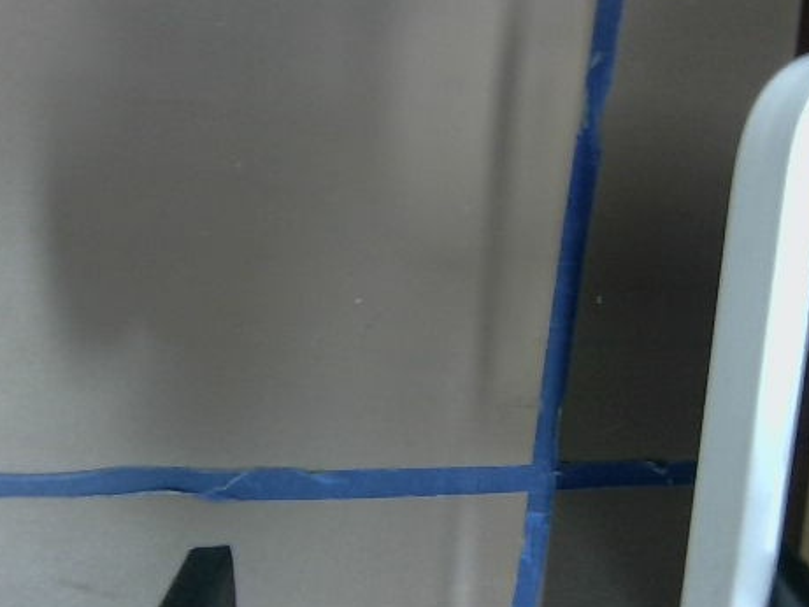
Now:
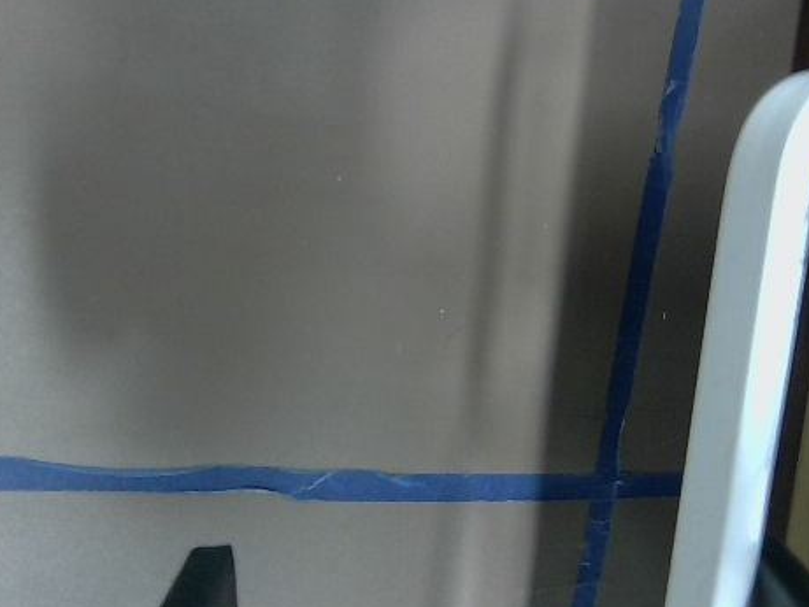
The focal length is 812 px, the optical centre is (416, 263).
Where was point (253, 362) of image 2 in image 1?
[156, 359]
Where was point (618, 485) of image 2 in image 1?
[557, 475]
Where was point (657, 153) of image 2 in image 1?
[584, 129]
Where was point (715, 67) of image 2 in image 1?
[643, 37]
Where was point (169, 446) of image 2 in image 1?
[70, 449]
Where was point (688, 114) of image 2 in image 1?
[616, 88]
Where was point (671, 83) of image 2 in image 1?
[596, 55]
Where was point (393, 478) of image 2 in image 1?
[314, 475]
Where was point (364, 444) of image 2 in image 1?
[280, 441]
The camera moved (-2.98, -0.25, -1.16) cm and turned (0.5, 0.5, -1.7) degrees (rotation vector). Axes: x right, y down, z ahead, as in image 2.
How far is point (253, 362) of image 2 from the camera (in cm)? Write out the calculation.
In image 1: (156, 359)
Lens distortion: small
With the camera's turn undone = (156, 359) rotated by (-0.5, -0.5, 1.7) degrees = (145, 359)
Parallax in x = 145 − 253 = -108 px
Pixels from centre = 145 − 416 = -271 px
Depth = (focal length × move right − pixels from centre × move ahead) ÷ parallax = (812 × (-2.98) − (-271) × (-1.16)) ÷ (-108) = (-2419.76 − 314.36) ÷ (-108) = -2734.12 ÷ (-108) = 25.3 cm
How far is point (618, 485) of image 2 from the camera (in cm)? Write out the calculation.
In image 1: (557, 475)
Lens distortion: small
With the camera's turn undone = (557, 475) rotated by (-0.5, -0.5, 1.7) degrees = (544, 486)
Parallax in x = 544 − 618 = -74 px
Pixels from centre = 544 − 416 = 128 px
Depth = (focal length × move right − pixels from centre × move ahead) ÷ parallax = (812 × (-2.98) − 128 × (-1.16)) ÷ (-74) = (-2419.76 − (-148.48)) ÷ (-74) = -2271.28 ÷ (-74) = 30.7 cm
